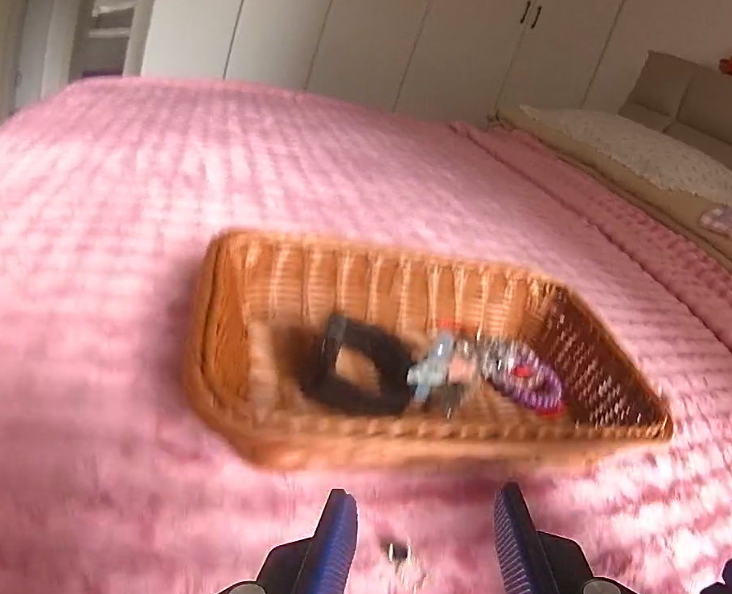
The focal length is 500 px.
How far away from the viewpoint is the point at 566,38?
208.7cm

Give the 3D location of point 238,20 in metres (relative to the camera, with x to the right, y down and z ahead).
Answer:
(-0.543, -1.145, 1.757)

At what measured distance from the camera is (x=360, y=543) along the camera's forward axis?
8.47 inches

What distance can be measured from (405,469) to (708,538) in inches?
9.08

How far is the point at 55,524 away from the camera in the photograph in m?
0.18

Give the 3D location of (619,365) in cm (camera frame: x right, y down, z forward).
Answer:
(18.0, 4.5, 31.8)

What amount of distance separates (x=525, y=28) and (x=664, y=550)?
7.777 feet

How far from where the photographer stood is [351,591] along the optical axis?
191 mm

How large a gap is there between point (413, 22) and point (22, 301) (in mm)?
2074

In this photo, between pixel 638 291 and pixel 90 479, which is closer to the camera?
pixel 90 479

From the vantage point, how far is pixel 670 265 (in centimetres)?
79.2

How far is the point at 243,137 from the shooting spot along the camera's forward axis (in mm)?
770

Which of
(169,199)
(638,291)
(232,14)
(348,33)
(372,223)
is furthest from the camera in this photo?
(348,33)

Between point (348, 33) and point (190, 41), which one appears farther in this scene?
point (348, 33)

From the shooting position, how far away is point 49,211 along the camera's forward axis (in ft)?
1.39

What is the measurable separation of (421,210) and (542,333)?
0.31 m

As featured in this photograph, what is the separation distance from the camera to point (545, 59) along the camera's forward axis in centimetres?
213.7

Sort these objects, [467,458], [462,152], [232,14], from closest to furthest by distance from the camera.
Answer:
1. [467,458]
2. [462,152]
3. [232,14]

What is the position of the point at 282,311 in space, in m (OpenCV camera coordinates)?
(-0.060, 0.010, 0.356)

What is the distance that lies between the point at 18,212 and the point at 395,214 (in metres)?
0.44

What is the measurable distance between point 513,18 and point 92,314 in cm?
230.8

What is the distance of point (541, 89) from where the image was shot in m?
2.23

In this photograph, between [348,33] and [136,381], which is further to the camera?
[348,33]
